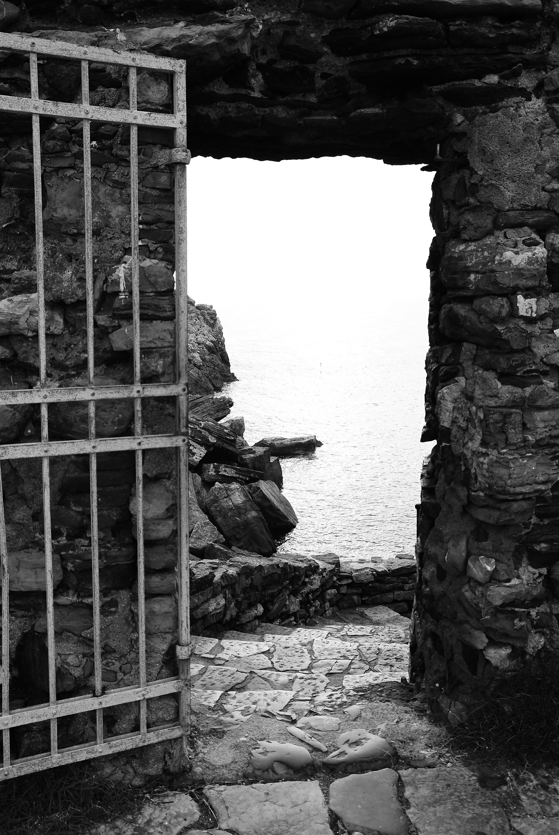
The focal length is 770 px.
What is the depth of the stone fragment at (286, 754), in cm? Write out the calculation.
Opposite edges: (251, 758), (313, 761)
True span ≈ 21.0 cm
Span in pixels = sqrt((313 - 251)^2 + (761 - 758)^2) = 62 px
Depth = focal length * true span / span in pixels = 770 * 21.0 / 62 = 260.8 cm
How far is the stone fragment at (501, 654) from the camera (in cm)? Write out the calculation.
Opposite edges: (483, 653), (518, 653)
True span ≈ 12.5 cm
Span in pixels = 518 - 483 = 35 px
Depth = focal length * true span / span in pixels = 770 * 12.5 / 35 = 275.0 cm
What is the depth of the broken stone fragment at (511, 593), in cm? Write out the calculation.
Opposite edges: (486, 597), (541, 587)
True span ≈ 19.8 cm
Span in pixels = sqrt((541 - 486)^2 + (597 - 587)^2) = 56 px
Depth = focal length * true span / span in pixels = 770 * 19.8 / 56 = 272.2 cm
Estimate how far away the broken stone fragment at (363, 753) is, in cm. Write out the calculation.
Opposite edges: (322, 761), (396, 752)
True span ≈ 25.3 cm
Span in pixels = sqrt((396 - 322)^2 + (761 - 752)^2) = 75 px
Depth = focal length * true span / span in pixels = 770 * 25.3 / 75 = 259.7 cm
